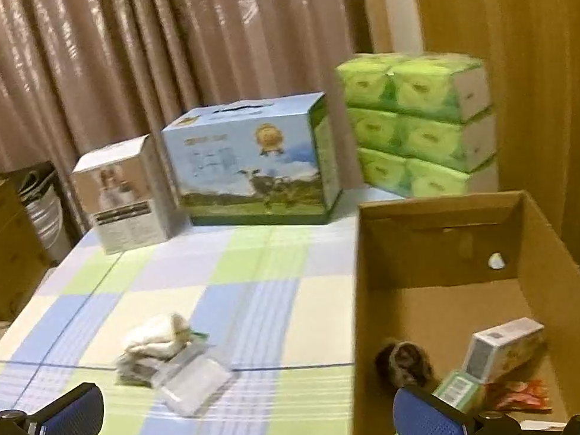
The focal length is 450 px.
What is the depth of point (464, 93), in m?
0.554
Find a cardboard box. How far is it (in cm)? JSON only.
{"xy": [244, 160], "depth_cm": 74.6}
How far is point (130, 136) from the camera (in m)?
1.710
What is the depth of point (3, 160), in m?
1.898
